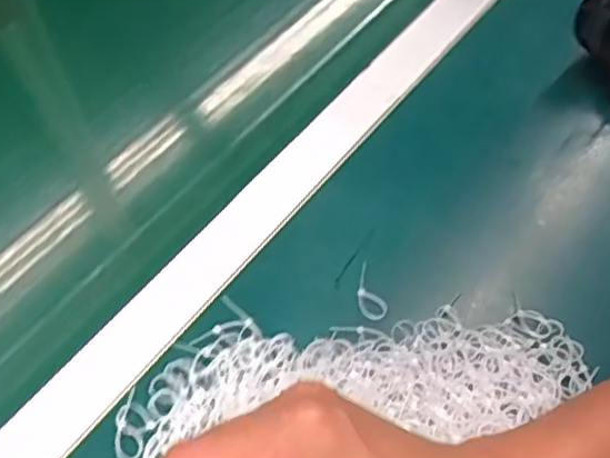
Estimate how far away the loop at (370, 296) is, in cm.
44.1
